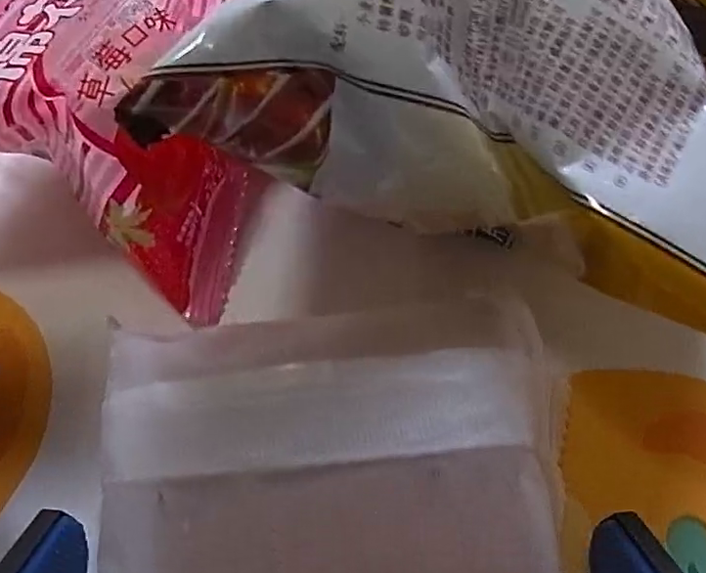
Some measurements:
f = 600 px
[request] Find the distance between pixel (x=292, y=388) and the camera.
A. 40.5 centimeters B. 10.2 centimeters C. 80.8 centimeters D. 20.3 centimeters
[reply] B
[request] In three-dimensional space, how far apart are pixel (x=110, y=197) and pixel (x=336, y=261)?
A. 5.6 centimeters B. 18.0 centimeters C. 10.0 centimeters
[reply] A
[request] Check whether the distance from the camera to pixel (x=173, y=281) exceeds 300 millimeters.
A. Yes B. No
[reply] B
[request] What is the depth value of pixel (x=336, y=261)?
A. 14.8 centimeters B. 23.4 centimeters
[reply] A
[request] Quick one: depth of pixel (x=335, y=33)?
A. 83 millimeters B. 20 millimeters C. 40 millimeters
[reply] A
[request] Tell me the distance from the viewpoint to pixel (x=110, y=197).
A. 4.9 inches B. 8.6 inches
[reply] A
